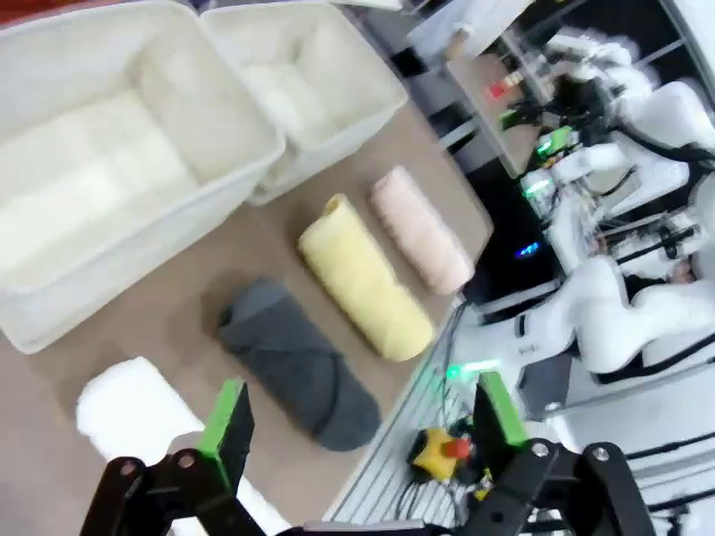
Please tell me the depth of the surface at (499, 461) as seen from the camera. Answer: 4.1 in
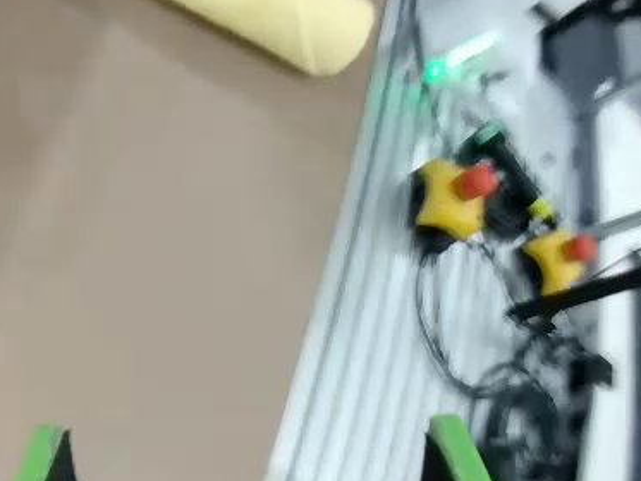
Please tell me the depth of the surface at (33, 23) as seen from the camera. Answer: 15.4 in
